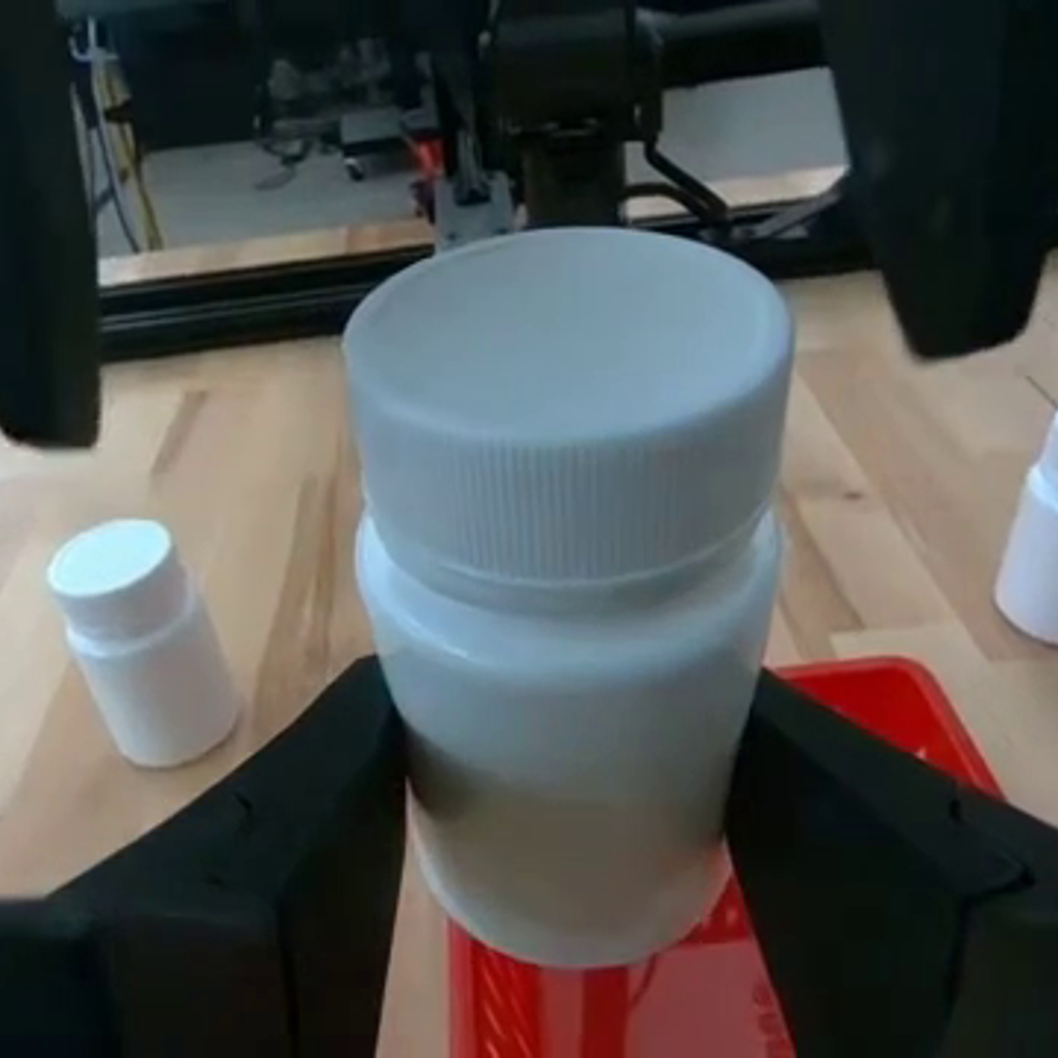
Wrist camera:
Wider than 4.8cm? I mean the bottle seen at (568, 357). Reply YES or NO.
NO
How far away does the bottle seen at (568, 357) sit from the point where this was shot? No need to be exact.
7cm
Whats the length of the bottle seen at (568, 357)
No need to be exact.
7cm
